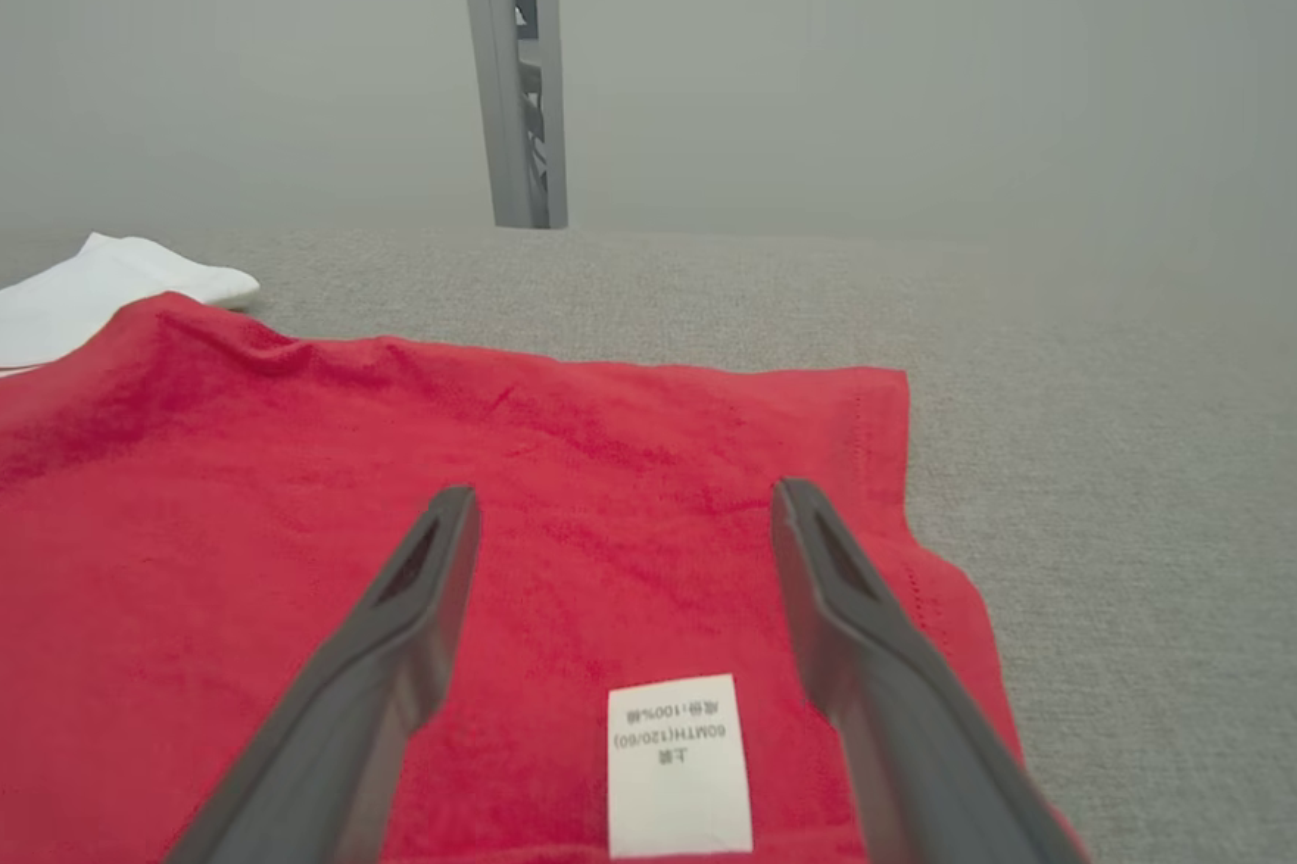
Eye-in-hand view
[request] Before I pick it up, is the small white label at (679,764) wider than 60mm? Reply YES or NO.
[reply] NO.
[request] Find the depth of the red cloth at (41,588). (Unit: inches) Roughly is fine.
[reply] 7in.
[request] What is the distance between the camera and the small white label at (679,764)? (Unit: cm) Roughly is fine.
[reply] 14cm.
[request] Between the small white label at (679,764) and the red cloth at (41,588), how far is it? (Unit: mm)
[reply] 170mm.
